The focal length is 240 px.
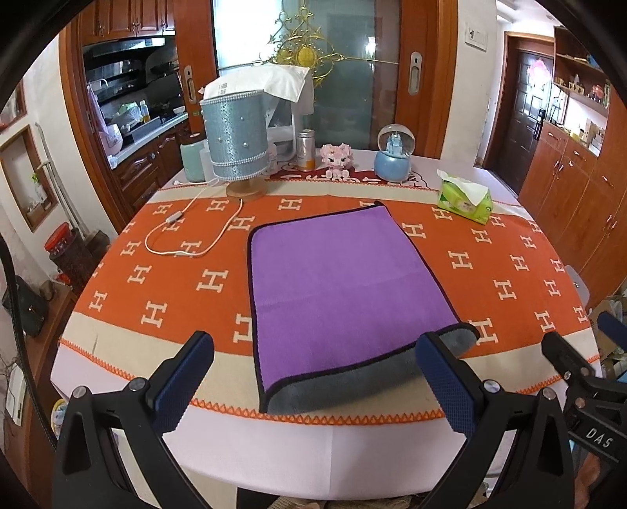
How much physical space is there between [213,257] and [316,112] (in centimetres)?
63.0

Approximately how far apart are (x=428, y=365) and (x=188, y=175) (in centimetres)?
71.9

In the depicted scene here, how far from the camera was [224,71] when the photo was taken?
1.913ft

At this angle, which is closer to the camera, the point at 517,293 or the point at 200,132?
the point at 517,293

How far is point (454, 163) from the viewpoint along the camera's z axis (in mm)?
722

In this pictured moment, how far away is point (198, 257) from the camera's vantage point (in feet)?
1.349

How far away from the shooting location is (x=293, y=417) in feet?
0.769

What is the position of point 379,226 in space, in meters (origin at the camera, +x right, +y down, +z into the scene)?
(0.130, -0.075, 0.447)

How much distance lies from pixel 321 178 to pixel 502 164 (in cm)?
326.9

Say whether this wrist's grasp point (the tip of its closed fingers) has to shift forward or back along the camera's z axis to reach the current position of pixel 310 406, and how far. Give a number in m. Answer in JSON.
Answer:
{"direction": "forward", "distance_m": 0.099}

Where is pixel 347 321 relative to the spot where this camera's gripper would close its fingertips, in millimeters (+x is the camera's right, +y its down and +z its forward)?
(48, 41, 187)

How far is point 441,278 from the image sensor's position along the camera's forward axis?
365 millimetres

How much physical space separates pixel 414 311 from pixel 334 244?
0.175 metres

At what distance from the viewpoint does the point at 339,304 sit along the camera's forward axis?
33.5 cm

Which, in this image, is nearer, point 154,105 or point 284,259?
point 284,259

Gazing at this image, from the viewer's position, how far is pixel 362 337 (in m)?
0.300

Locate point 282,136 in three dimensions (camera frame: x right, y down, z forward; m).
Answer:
(-0.083, -0.360, 0.600)

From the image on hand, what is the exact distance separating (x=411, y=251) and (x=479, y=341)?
0.641 feet

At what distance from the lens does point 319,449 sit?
8.23 inches

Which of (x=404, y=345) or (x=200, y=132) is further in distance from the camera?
(x=200, y=132)

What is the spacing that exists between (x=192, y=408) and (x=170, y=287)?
21.3 centimetres

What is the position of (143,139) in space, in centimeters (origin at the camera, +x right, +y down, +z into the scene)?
(-114.5, -85.6, 117.5)

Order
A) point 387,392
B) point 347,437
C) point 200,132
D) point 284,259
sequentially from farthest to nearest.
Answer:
point 200,132, point 284,259, point 387,392, point 347,437

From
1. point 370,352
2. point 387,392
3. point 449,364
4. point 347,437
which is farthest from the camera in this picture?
point 370,352

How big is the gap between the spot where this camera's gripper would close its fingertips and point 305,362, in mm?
170

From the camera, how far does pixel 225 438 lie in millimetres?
213

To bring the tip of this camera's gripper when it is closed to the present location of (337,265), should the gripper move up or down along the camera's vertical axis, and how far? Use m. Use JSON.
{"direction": "up", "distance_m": 0.035}
